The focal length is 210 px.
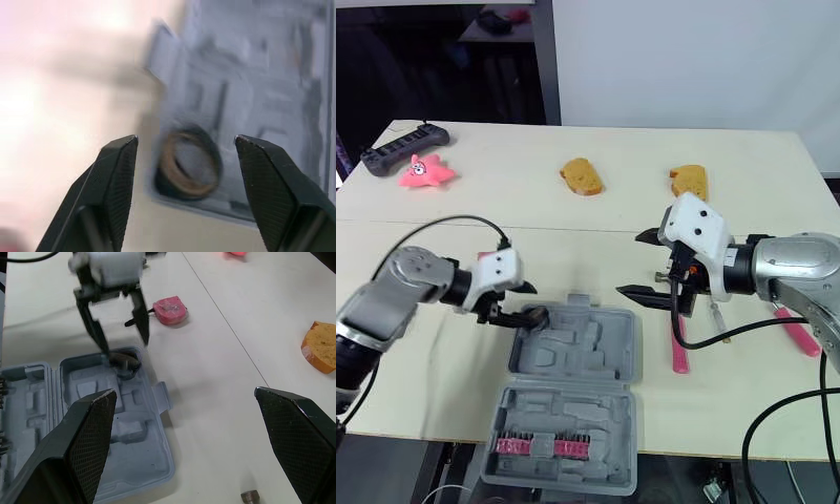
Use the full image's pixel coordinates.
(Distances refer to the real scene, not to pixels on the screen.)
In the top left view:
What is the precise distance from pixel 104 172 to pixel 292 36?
0.631 ft

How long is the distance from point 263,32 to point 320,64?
54 mm

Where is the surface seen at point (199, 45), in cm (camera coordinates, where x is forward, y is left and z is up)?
(17.2, -2.7, 6.6)

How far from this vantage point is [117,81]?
0.561ft

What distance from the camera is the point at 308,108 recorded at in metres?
0.157

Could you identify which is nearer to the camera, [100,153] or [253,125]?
[100,153]

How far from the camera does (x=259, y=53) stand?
17.0cm

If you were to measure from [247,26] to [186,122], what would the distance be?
10.9cm

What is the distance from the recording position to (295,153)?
0.486 feet

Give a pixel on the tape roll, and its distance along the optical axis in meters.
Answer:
(189, 164), 0.143 meters

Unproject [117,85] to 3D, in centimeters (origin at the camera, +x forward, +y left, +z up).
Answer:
(17.0, 4.2, 3.2)

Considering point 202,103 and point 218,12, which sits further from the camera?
point 218,12

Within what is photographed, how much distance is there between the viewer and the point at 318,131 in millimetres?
149

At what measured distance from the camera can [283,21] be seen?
183 mm

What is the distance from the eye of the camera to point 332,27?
0.549 feet

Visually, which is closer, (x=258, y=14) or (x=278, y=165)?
(x=278, y=165)

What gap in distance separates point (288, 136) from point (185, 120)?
0.078 m

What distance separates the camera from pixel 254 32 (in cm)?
18.2
